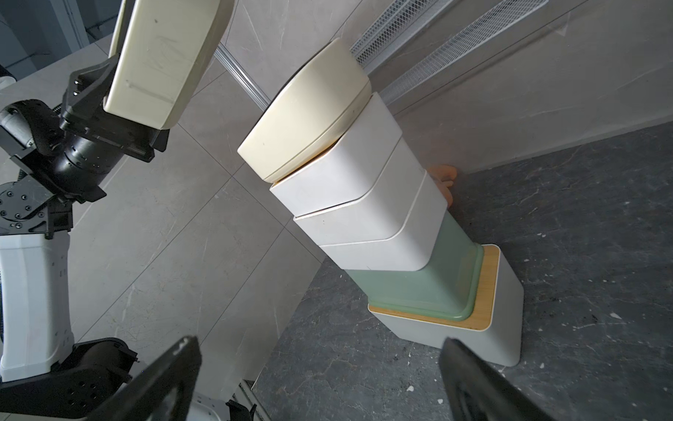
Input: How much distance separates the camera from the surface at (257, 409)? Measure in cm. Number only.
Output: 62
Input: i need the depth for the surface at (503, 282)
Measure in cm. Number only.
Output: 36
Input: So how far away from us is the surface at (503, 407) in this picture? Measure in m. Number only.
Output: 0.07
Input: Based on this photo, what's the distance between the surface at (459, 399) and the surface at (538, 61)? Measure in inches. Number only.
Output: 24
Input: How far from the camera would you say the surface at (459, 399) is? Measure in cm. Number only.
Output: 9
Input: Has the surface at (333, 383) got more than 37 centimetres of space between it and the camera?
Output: Yes.
